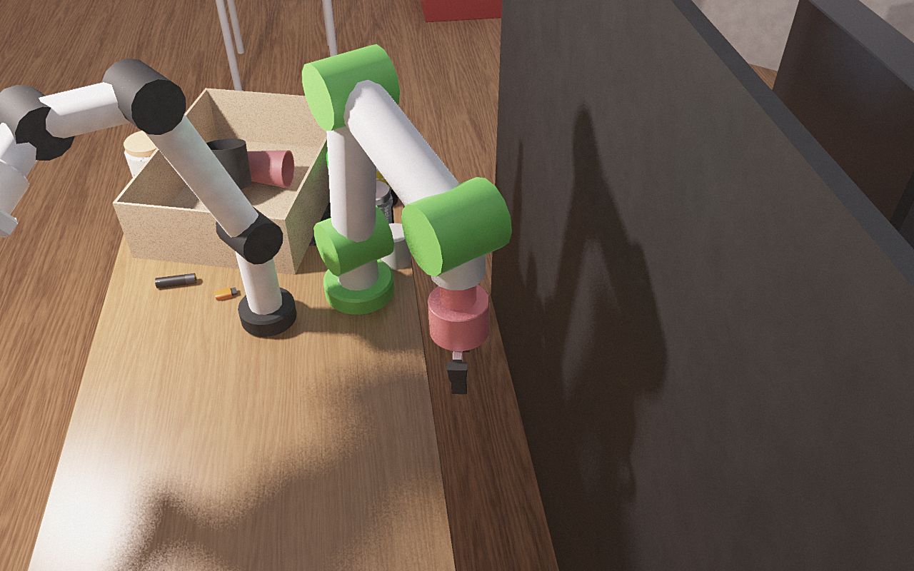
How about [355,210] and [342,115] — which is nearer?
[342,115]

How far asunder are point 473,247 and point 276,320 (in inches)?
18.38

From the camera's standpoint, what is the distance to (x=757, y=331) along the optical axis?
648 millimetres

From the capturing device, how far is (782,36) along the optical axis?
3085mm

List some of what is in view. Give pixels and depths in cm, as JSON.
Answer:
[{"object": "battery", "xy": [176, 280], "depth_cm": 131.6}, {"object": "cup", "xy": [272, 167], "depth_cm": 148.6}]

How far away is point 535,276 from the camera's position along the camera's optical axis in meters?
1.546

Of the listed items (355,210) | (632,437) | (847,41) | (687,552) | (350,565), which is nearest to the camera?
(687,552)

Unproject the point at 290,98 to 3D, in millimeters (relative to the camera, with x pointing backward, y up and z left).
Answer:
(-1575, 379, 338)

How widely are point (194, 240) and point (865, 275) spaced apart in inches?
43.27

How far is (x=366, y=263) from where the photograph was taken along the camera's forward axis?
4.062ft

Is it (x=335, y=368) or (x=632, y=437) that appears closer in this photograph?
(x=632, y=437)

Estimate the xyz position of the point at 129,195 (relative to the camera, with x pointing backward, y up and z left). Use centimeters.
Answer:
(-134.4, 15.6, 56.6)

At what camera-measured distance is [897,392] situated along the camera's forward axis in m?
0.477

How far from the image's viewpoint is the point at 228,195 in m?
1.055

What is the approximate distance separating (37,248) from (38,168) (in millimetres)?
455

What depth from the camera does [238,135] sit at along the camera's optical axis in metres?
1.656

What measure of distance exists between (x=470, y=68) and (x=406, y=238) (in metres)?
2.425

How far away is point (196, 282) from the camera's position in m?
1.329
